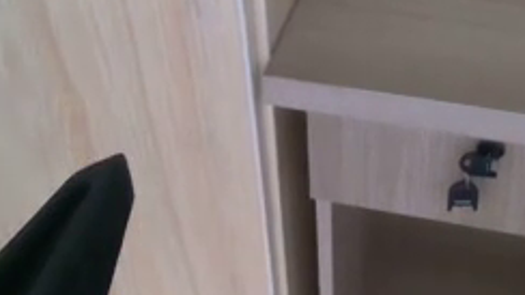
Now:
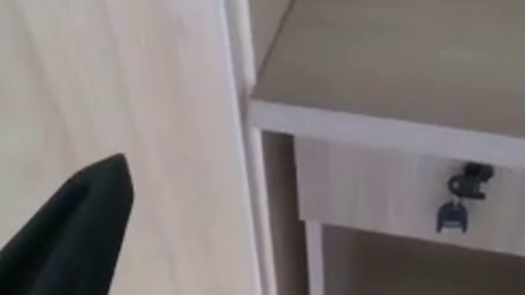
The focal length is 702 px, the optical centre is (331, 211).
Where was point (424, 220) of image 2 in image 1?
[435, 199]
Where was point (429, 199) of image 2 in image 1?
[440, 177]
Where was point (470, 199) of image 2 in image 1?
[481, 177]
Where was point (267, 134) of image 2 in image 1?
[280, 110]
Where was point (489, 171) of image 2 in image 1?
[501, 149]
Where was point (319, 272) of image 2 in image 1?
[329, 254]
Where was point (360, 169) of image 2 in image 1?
[372, 147]
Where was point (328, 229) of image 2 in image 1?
[338, 208]
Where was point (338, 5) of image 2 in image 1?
out of view
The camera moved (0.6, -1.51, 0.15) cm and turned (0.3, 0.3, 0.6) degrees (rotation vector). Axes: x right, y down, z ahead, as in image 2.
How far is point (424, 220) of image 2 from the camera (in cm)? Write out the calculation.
Same point in image 1: (435, 199)
Lens distortion: small
With the camera's turn undone = (435, 199) rotated by (-0.3, -0.3, -0.6) degrees = (431, 202)
Parallax in y = 202 − 220 = -18 px
Pixels from centre = 202 − 211 = -9 px
Depth = (focal length × move down − pixels from centre × move ahead) ÷ parallax = (702 × (-1.51) − (-9) × 0.15) ÷ (-18) = (-1060.02 − (-1.35)) ÷ (-18) = -1058.67 ÷ (-18) = 58.8 cm
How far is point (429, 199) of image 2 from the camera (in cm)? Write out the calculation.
Same point in image 1: (440, 177)
Lens distortion: small
With the camera's turn undone = (440, 177) rotated by (-0.3, -0.3, -0.6) degrees = (436, 180)
Parallax in y = 180 − 199 = -19 px
Pixels from centre = 180 − 211 = -31 px
Depth = (focal length × move down − pixels from centre × move ahead) ÷ parallax = (702 × (-1.51) − (-31) × 0.15) ÷ (-19) = (-1060.02 − (-4.65)) ÷ (-19) = -1055.37 ÷ (-19) = 55.5 cm
